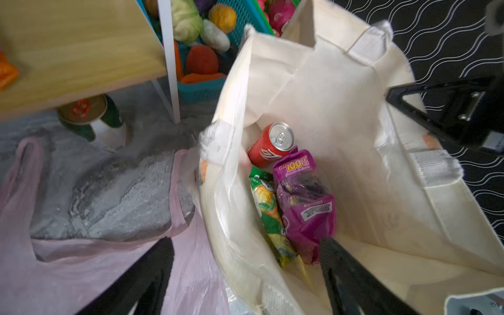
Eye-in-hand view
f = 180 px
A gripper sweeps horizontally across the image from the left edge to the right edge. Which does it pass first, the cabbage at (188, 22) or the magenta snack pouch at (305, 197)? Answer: the cabbage
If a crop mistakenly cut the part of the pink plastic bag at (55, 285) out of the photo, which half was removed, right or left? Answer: left
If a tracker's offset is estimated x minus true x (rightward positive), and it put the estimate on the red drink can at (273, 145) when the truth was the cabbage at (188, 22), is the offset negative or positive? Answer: positive
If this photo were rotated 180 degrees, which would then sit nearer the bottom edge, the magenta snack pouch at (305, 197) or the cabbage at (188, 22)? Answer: the cabbage
